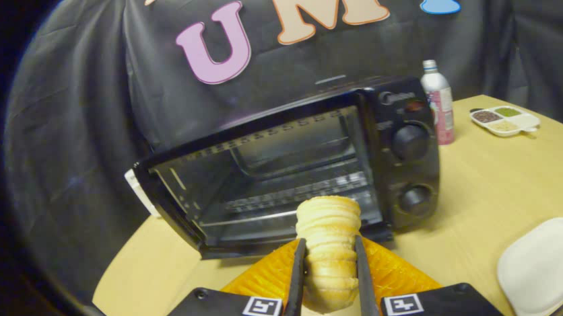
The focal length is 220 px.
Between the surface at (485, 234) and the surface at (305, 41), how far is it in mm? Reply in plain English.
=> Taking depth into account, the surface at (305, 41) and the surface at (485, 234) are 668 mm apart.
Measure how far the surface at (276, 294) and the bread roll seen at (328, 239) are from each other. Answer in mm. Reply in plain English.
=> The estimated distance from the bread roll seen at (328, 239) to the surface at (276, 294) is 58 mm.
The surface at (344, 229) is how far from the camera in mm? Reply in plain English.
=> Looking through the camera, the surface at (344, 229) is about 132 mm away.
